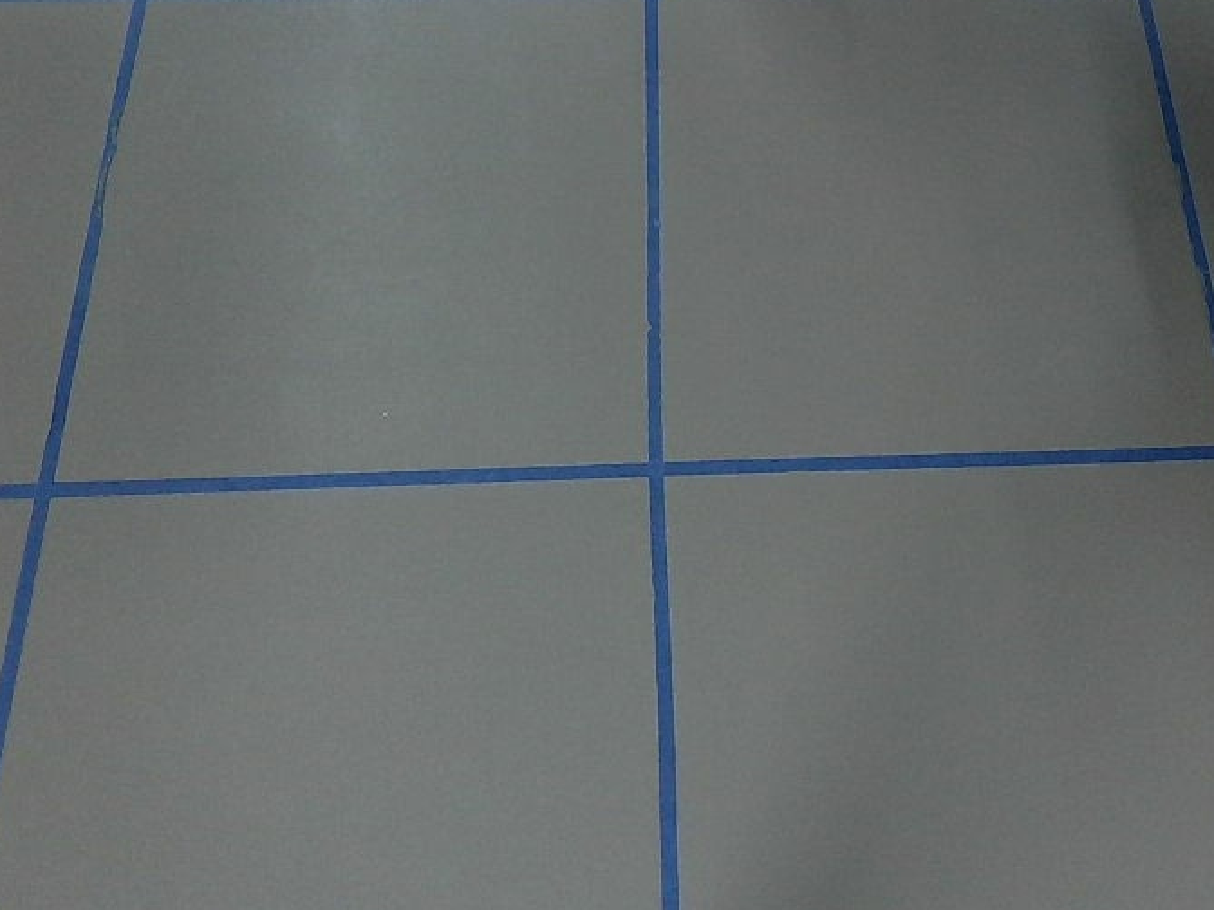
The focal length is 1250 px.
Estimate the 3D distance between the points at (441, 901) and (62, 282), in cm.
49.5
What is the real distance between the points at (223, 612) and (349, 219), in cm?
28.4
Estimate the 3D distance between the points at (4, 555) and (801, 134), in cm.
61.1
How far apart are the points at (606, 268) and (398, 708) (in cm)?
32.4
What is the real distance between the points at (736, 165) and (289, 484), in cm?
38.5
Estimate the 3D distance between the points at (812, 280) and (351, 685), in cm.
40.7
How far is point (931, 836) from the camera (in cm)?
74.7
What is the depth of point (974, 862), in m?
0.75
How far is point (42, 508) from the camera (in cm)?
80.7
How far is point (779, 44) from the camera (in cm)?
98.0
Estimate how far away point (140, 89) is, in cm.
93.2
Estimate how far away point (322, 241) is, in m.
0.89
